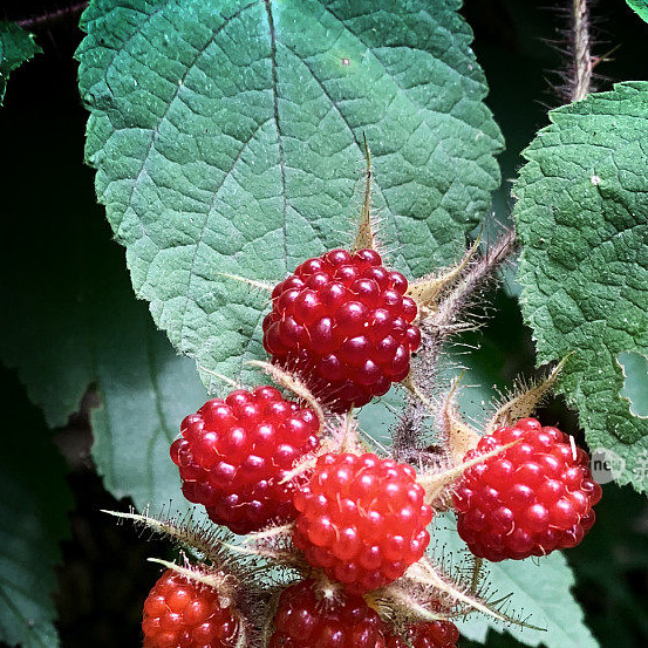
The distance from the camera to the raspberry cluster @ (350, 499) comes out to 8.7 cm.
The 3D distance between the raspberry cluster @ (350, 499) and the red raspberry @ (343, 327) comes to 1.4 cm.
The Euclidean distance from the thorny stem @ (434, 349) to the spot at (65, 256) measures 4.2 cm.
